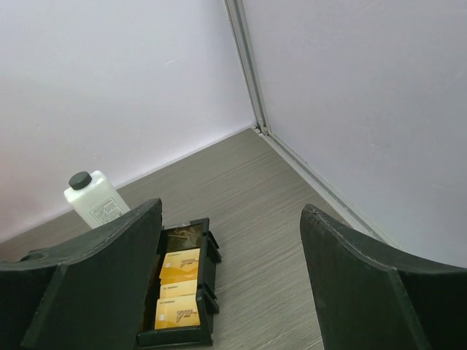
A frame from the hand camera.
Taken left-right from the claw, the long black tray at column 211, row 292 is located 0.03 m left.
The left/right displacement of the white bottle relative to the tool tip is 0.24 m left.
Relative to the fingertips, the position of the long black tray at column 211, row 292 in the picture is lower.
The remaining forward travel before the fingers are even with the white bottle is 0.20 m.
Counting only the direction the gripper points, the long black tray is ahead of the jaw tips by 0.05 m.
